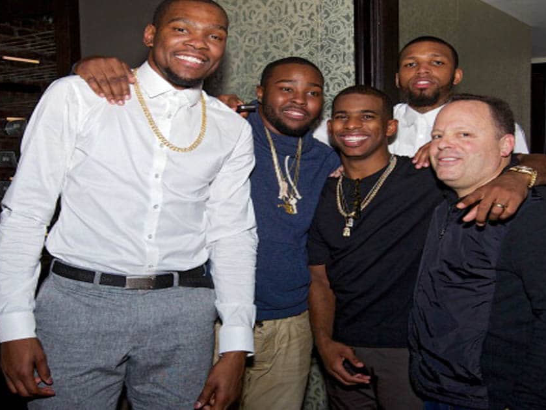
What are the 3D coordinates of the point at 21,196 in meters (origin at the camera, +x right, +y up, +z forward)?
(-0.63, 0.02, 1.67)

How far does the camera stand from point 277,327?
7.19 ft

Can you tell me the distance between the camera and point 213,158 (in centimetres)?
186

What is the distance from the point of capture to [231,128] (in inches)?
76.2

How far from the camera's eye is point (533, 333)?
137 cm

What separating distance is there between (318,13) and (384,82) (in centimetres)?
45

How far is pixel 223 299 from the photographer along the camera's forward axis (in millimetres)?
1887

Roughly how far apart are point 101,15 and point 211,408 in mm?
2069

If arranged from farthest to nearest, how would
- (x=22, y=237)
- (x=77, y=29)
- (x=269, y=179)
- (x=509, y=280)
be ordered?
(x=77, y=29), (x=269, y=179), (x=22, y=237), (x=509, y=280)

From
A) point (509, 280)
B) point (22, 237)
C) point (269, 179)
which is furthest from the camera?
point (269, 179)

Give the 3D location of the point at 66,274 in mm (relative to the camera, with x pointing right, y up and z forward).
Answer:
(-535, -180, 1734)

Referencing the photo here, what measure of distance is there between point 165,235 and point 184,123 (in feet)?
1.05

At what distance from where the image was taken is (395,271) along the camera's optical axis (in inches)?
76.3

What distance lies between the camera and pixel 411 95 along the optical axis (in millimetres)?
2363

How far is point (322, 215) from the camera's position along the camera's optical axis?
6.88 feet

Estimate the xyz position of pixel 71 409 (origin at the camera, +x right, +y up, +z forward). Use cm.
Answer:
(-51, -52, 170)

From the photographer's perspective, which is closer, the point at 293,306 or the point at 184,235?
the point at 184,235

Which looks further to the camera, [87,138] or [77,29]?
[77,29]

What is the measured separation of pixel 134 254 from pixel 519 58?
12.7 feet

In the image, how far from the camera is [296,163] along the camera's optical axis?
2207mm

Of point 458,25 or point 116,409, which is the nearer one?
point 116,409

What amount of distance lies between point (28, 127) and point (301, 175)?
2.84ft

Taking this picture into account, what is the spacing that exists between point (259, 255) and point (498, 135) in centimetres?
89
